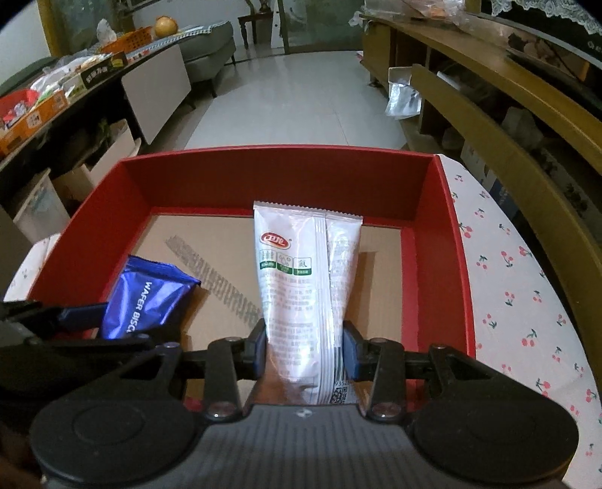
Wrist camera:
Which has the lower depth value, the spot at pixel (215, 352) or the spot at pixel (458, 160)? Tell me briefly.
the spot at pixel (215, 352)
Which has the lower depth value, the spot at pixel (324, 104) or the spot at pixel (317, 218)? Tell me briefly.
the spot at pixel (317, 218)
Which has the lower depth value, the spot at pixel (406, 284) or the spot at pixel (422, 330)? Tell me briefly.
the spot at pixel (422, 330)
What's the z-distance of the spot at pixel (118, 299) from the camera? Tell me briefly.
17.6 centimeters or so.
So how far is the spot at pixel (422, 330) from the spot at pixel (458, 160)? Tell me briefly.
My estimate is 54.0 centimeters.
